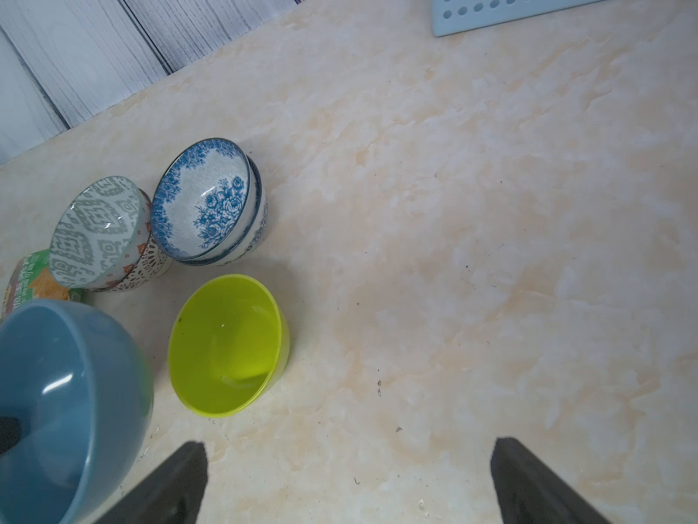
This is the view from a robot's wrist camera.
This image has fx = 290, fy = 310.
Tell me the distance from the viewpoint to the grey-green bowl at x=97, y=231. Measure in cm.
The depth is 32.4 centimetres.
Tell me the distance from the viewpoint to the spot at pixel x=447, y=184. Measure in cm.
The depth is 28.0 centimetres.
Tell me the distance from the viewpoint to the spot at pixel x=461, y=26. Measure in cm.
The depth is 31.4 centimetres.
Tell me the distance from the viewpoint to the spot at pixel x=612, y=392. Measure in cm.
The depth is 20.2 centimetres.
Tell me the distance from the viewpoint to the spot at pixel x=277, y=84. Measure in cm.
The depth is 38.0 centimetres.
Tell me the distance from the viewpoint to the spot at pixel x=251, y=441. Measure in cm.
The depth is 26.0 centimetres.
